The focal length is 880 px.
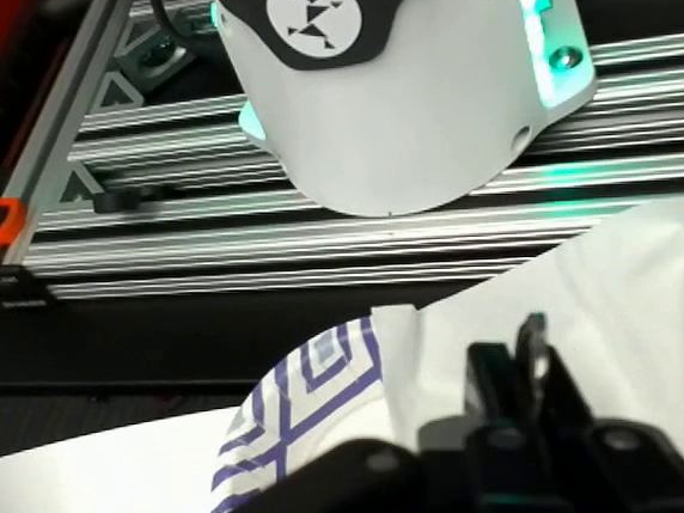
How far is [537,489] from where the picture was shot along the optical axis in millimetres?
111

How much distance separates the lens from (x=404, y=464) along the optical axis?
0.390 feet

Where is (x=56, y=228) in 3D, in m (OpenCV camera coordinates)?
(-0.159, -0.015, 0.493)

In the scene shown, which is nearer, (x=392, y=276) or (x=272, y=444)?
(x=272, y=444)

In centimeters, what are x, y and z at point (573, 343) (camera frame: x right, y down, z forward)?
(9.2, 3.5, 34.6)

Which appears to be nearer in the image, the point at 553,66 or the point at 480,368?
the point at 480,368

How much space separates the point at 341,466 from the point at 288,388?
0.897ft

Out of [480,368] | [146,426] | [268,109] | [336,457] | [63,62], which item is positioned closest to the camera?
[336,457]

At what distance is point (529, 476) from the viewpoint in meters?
0.116

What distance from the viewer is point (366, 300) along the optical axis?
1.435 feet

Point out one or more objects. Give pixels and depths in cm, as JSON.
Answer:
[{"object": "utensil", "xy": [532, 358], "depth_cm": 15.8}]

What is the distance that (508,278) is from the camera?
359mm

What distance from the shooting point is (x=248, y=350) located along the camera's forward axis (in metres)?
0.443

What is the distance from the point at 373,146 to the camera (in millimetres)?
386

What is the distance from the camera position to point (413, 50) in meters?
0.353

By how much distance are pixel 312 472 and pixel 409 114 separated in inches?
10.79

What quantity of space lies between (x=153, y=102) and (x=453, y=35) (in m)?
0.288

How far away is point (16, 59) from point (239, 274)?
28.4 cm
